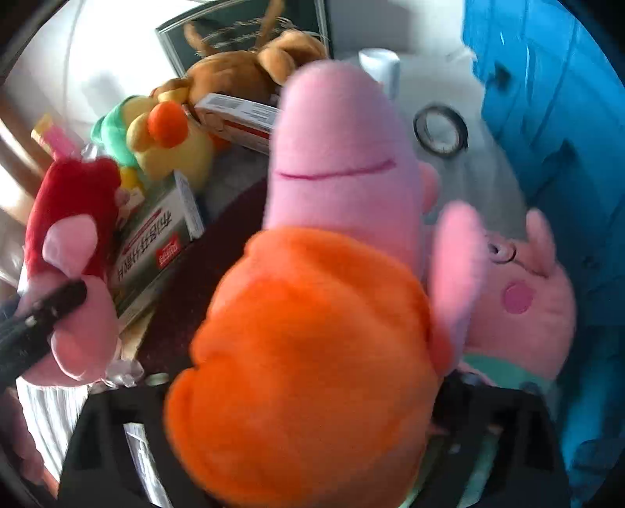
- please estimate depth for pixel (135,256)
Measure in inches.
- 6.0 in, roughly.
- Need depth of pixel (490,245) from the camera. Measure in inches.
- It's about 4.2 in away.
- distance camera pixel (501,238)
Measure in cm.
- 10.6 cm or so.
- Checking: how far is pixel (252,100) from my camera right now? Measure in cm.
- 19.4 cm, roughly.
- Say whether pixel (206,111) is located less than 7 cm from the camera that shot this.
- no
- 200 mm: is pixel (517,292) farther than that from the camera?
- no
